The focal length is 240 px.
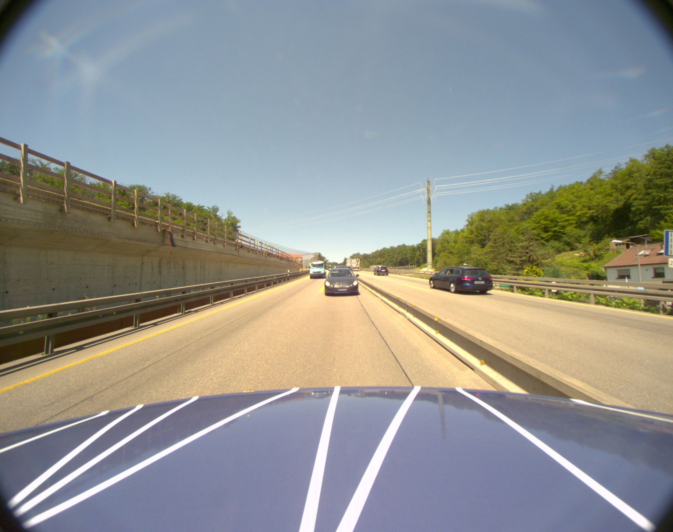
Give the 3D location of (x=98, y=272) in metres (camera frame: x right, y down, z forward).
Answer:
(-10.21, 0.15, 10.06)

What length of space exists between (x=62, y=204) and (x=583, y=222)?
98151 mm

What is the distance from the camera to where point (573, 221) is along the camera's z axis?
6783 centimetres

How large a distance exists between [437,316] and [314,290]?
10532 mm

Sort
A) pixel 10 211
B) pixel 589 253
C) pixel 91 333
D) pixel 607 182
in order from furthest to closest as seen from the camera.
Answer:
pixel 607 182 > pixel 589 253 > pixel 10 211 > pixel 91 333

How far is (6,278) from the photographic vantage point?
7279 millimetres

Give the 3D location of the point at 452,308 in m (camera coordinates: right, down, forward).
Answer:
(4.37, 1.52, 8.98)

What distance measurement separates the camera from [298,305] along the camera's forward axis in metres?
10.5

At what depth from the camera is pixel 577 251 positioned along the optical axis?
2420 inches

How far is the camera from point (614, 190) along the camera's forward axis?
209 feet

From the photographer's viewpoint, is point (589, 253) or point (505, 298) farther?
point (589, 253)

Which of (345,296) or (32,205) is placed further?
(345,296)

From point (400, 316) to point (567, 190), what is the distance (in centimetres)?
10021

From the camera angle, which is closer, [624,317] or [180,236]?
[624,317]

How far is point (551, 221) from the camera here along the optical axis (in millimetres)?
70810

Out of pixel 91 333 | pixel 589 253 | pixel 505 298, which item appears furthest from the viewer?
pixel 589 253

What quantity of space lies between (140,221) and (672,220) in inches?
2494

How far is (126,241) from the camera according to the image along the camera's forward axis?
10.3m

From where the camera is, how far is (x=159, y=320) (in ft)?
27.7

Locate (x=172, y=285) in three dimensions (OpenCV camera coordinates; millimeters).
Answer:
(-10286, 1059, 14726)

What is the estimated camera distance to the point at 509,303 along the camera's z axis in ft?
32.8

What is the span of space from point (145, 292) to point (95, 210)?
5129 millimetres

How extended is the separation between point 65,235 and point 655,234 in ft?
206
